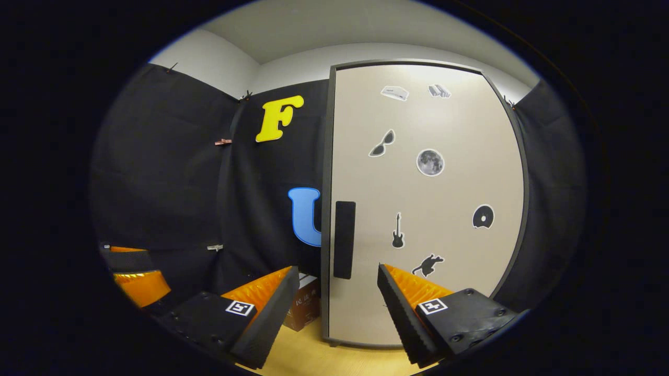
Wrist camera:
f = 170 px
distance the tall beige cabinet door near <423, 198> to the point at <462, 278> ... 18.6 cm
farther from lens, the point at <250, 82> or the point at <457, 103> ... The point at <250, 82>
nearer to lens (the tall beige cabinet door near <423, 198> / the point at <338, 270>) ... The tall beige cabinet door near <423, 198>
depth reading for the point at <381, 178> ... 25.7 cm
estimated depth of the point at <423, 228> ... 23.0 cm
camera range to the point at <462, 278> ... 19.2 cm
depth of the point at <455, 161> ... 21.1 cm
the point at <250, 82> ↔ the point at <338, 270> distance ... 136.0 cm
